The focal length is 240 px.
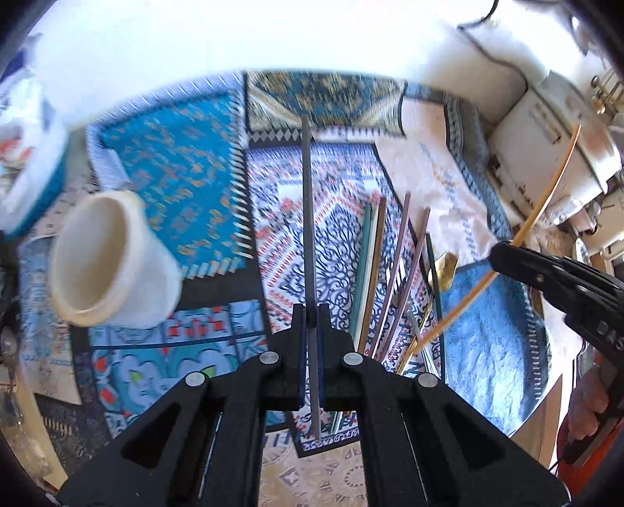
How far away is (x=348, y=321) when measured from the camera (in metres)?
0.209

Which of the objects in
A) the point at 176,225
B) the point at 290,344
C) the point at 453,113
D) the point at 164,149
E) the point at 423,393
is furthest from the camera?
the point at 453,113

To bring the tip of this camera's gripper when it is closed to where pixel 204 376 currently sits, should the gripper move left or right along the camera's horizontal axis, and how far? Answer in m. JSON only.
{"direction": "left", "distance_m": 0.037}

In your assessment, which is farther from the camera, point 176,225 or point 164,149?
point 164,149

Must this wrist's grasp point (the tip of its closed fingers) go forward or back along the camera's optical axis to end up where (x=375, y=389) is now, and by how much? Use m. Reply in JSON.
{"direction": "back", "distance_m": 0.067}

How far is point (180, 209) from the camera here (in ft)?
0.710

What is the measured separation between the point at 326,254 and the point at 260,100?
0.756 ft

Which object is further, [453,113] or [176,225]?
[453,113]

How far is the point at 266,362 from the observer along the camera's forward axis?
77mm

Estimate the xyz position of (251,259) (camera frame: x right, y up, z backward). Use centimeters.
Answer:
(-5.5, -0.7, -21.2)

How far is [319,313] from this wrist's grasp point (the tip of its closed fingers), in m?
0.023

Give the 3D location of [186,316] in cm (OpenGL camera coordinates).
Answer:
(-11.0, -5.7, -18.3)

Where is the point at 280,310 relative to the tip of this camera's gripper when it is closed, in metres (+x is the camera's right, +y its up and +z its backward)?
(-0.027, -0.016, -0.071)

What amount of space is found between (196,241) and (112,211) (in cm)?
9.6

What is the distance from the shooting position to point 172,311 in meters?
0.181

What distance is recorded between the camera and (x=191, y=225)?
213mm

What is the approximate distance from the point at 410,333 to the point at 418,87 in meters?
0.361

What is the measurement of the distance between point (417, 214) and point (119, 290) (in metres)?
0.294

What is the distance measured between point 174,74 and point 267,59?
124 millimetres

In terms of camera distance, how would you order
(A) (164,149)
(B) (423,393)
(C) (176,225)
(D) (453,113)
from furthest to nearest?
(D) (453,113), (A) (164,149), (C) (176,225), (B) (423,393)

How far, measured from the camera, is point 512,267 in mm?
104

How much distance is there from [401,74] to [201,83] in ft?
0.943

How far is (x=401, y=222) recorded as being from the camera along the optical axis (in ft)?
0.842

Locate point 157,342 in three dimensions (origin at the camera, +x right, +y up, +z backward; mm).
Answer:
(-137, -81, -168)

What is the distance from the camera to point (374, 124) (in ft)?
1.057

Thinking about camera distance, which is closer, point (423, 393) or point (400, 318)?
point (423, 393)

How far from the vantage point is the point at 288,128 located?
0.283 meters
